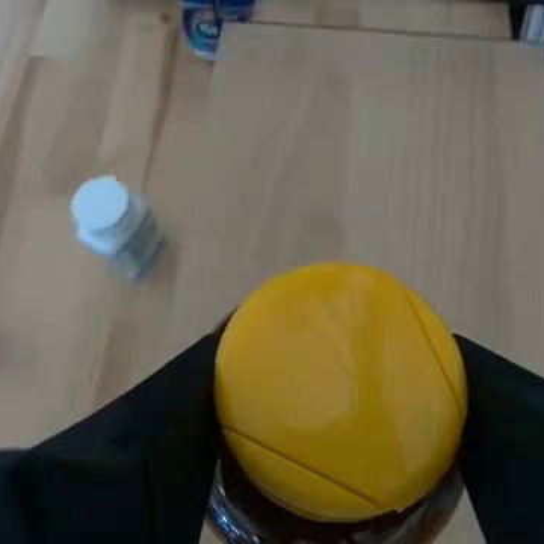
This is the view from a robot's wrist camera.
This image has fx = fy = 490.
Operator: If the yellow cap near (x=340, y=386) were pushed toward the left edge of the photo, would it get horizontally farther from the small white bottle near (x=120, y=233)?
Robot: no
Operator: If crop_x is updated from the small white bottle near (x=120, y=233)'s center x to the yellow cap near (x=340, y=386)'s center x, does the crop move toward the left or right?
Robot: right
